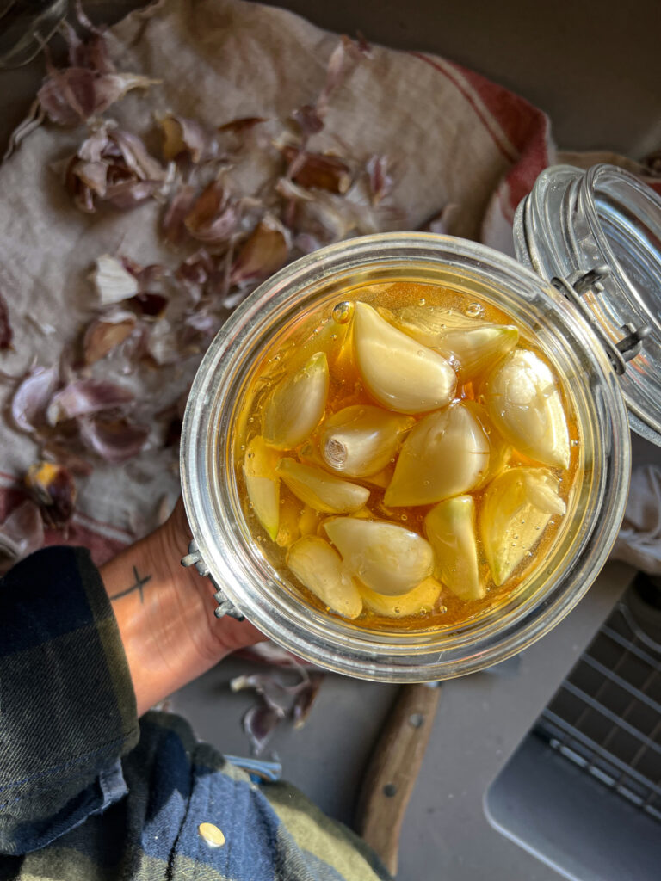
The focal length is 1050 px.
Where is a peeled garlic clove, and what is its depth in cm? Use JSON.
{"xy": [528, 408], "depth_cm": 24.0}
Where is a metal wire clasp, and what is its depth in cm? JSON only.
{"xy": [206, 574], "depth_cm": 26.0}
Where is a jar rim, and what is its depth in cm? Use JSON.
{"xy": [233, 540], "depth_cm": 26.2}
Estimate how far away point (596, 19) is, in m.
0.340
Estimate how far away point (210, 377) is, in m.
0.260
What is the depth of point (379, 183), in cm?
34.6
